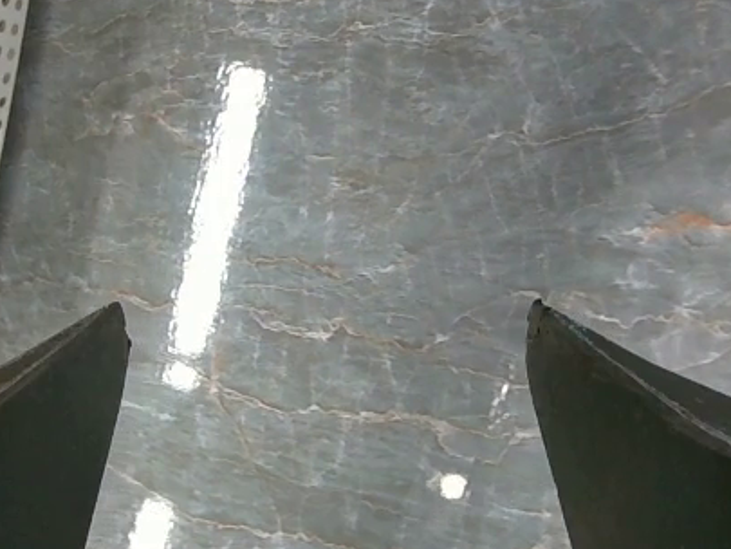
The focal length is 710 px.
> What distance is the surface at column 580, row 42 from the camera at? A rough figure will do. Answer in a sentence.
The surface at column 580, row 42 sits 28 centimetres from the camera.
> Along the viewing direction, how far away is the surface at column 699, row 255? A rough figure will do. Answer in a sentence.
Seen from the camera, the surface at column 699, row 255 lies at a depth of 29 centimetres.
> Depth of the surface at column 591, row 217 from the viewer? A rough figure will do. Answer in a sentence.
Relative to the camera, the surface at column 591, row 217 sits at a depth of 29 centimetres.
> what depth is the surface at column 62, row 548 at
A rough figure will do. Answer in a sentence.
The distance between the lens and the surface at column 62, row 548 is 11 centimetres.
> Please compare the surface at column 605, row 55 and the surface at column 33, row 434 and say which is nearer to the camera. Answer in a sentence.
Out of the surface at column 605, row 55 and the surface at column 33, row 434, closest to the camera is the surface at column 33, row 434.
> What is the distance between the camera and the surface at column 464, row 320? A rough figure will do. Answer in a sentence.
In this image, the depth of the surface at column 464, row 320 is roughly 31 centimetres.
